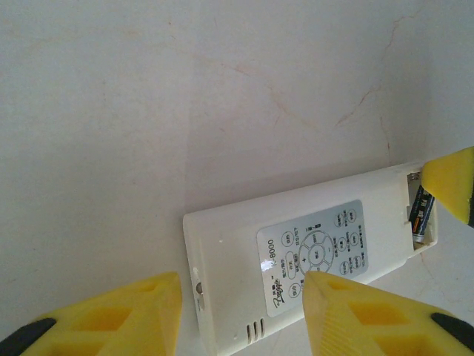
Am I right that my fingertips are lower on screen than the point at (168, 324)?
no
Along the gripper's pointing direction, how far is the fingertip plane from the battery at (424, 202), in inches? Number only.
2.8
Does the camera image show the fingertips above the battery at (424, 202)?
no
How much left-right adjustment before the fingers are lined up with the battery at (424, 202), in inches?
right 4.0
